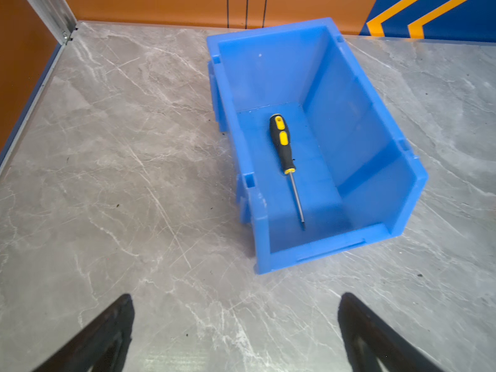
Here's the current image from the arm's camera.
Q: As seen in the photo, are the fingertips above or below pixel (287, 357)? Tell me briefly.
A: The fingertips appear above pixel (287, 357) in the photo.
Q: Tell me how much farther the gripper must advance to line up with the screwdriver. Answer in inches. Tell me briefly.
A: Something like 9.2 inches.
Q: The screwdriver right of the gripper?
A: Yes.
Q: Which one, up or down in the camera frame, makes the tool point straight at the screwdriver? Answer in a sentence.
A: The answer is up.
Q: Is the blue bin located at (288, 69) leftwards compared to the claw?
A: No.
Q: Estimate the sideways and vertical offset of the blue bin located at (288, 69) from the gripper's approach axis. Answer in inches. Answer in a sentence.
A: Move 2.7 inches right and 3.6 inches up.
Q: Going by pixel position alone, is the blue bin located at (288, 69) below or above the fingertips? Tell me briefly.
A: The blue bin located at (288, 69) appears above the fingertips in the picture.
